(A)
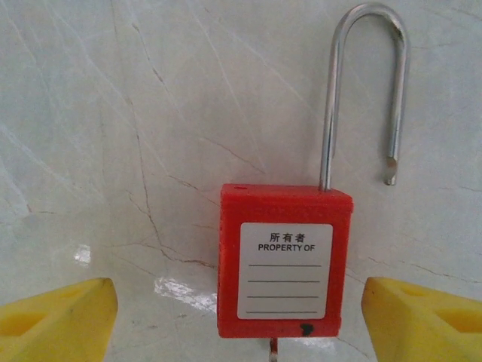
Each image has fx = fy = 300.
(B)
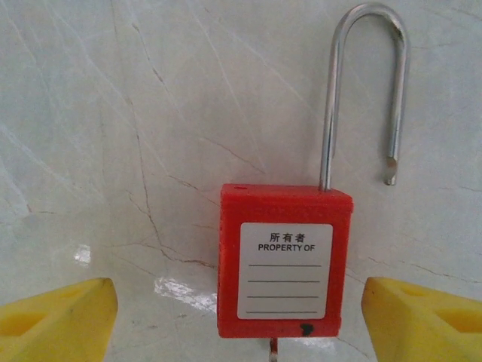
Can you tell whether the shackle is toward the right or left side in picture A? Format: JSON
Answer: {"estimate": "right"}
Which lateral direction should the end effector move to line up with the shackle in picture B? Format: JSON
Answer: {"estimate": "right"}
